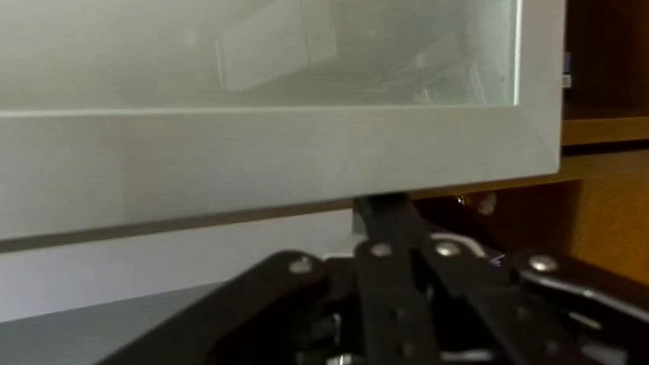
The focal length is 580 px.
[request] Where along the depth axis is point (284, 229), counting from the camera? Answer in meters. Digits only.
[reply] 0.156
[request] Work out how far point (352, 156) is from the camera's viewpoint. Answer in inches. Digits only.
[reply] 6.2
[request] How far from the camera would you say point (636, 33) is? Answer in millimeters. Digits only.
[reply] 514
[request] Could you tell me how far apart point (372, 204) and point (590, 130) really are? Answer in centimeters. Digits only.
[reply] 28.2
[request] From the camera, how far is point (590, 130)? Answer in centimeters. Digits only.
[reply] 38.7
